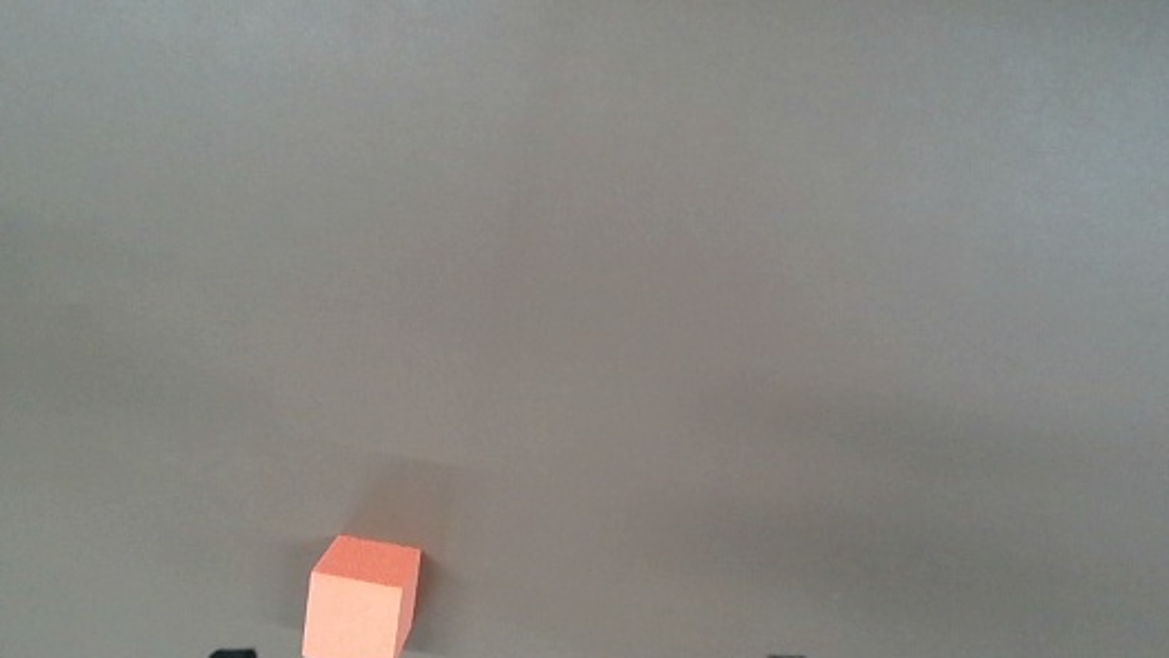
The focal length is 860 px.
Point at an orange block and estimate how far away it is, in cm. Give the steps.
Location: (361, 579)
Edges: (310, 593), (412, 612)
Span in the image = sqrt((412 - 310)^2 + (612 - 593)^2) = 104 px
Actual span ≈ 6.8 cm
Distance = focal length * actual span / span in the image = 860 * 6.8 / 104 = 56.2 cm
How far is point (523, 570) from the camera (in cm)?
61.0
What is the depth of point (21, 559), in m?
0.619
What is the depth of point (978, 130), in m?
0.531
